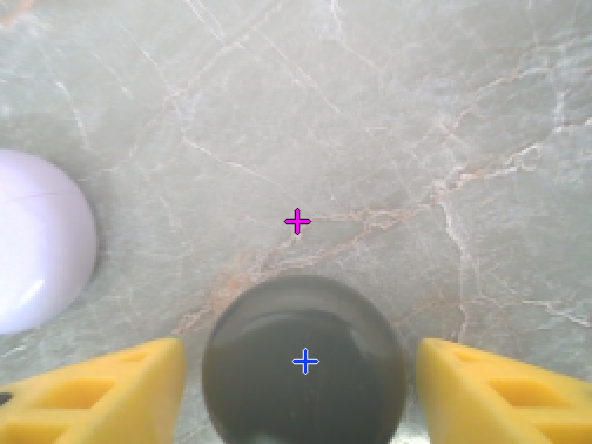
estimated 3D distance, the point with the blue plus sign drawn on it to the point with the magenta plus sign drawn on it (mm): 36
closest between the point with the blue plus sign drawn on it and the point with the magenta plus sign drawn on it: point with the blue plus sign drawn on it
